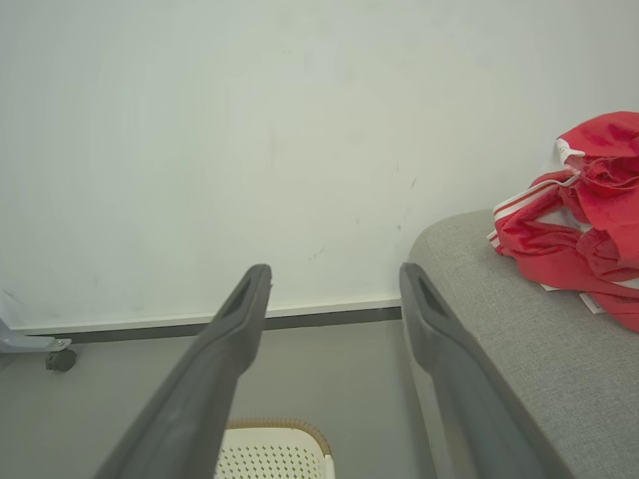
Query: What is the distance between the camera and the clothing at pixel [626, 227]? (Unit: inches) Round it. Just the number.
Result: 8
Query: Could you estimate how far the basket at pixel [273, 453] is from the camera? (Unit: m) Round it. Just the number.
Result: 0.47
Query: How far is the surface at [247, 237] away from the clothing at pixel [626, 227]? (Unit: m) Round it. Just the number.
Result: 0.65
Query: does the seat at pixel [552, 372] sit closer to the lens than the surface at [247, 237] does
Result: yes
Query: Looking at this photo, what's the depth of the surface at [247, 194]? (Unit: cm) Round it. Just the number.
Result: 70
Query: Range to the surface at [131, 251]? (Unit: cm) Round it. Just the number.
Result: 79
